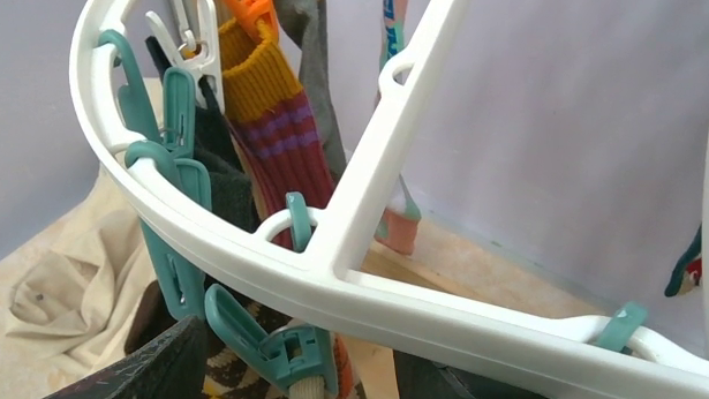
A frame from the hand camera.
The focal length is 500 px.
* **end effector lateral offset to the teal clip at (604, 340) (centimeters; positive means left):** -5.7
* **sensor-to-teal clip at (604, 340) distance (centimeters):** 9.1
